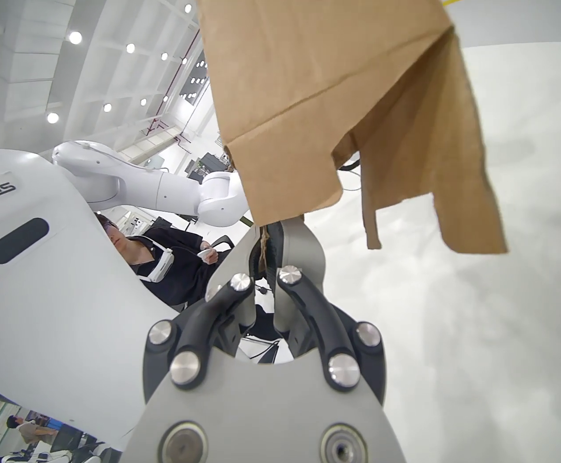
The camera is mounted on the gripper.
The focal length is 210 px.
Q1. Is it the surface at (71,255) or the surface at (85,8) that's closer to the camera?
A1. The surface at (71,255)

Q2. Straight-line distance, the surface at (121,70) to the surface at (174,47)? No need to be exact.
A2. 1.74 m

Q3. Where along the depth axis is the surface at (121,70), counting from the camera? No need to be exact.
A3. 4.02 m

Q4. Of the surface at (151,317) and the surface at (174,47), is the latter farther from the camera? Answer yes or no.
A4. Yes

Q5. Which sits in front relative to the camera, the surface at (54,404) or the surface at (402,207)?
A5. The surface at (54,404)

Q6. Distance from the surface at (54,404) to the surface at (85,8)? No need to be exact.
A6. 5.25 m

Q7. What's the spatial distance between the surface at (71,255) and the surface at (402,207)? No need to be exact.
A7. 0.51 m

